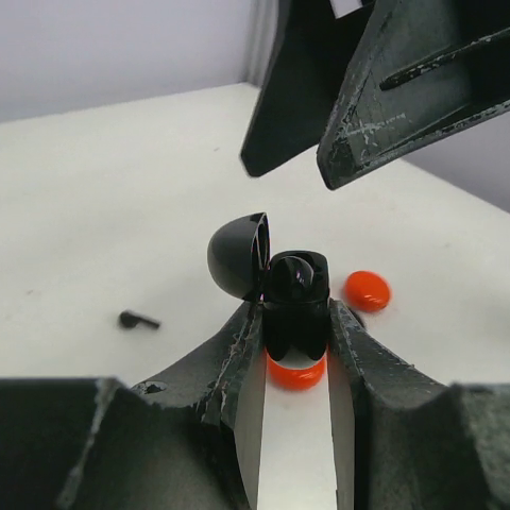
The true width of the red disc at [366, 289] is 5 cm.
